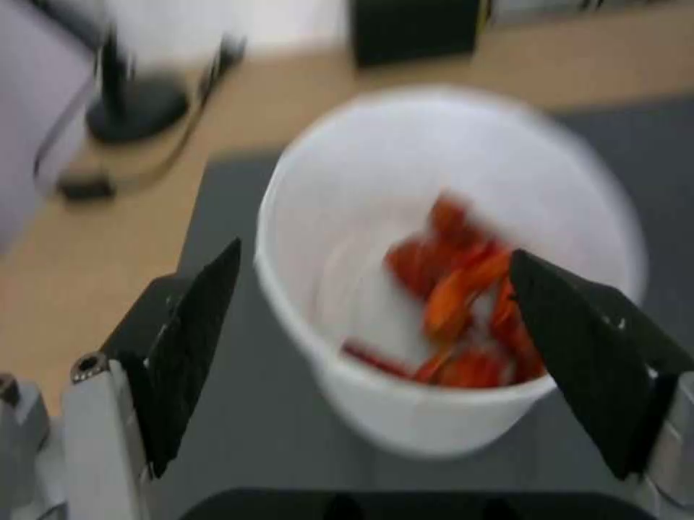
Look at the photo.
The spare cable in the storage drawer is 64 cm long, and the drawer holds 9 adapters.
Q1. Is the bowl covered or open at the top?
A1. The bowl is open at the top.

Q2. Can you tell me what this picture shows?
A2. A blurry view of a white bowl holding some red and orange pieces on a dark grey mat, with black gripper fingers on either side.

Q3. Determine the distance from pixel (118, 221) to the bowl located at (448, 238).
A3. ~36.9 centimeters

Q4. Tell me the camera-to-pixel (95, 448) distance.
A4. ~6.1 centimeters

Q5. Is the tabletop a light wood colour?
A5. Yes, the tabletop is a light wood colour.

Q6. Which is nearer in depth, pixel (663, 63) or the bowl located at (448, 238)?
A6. The bowl located at (448, 238)

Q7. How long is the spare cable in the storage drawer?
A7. 64 cm

